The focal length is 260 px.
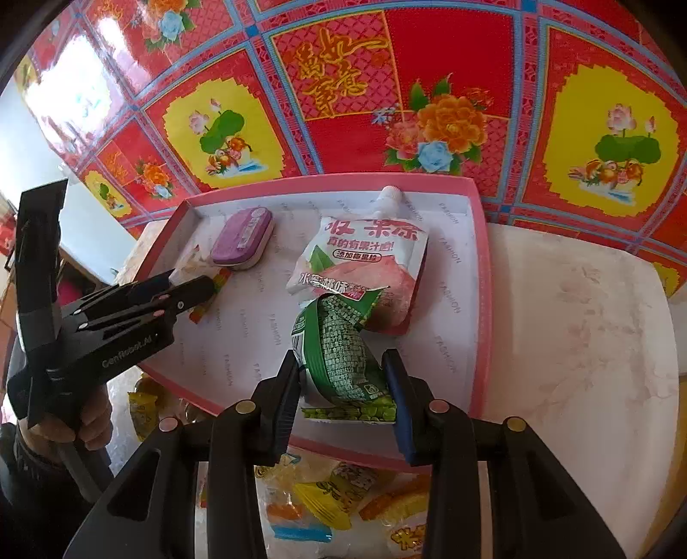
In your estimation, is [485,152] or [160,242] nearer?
[485,152]

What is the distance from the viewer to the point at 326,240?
0.498ft

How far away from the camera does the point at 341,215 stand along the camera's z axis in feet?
0.67

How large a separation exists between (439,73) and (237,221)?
0.19 meters

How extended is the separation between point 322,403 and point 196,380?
0.12 metres

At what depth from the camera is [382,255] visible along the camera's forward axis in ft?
0.45

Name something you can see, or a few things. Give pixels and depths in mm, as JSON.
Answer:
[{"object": "green snack packet", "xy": [344, 348], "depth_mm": 97}, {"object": "pink jelly pouch", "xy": [365, 254], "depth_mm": 141}]

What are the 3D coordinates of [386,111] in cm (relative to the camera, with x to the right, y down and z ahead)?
(2.5, -10.5, 13.0)

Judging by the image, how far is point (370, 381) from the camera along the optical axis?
9.5cm

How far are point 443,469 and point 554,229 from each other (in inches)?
7.90

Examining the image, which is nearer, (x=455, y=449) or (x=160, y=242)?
(x=455, y=449)

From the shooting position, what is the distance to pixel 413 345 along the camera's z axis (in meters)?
0.14

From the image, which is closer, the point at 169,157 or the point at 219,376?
the point at 219,376

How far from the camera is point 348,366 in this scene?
9.5 centimetres

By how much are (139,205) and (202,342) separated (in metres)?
0.27

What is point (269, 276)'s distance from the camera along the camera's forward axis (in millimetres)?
189

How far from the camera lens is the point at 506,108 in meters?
0.10

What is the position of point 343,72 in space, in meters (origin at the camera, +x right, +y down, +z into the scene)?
(-0.001, -0.122, 0.113)
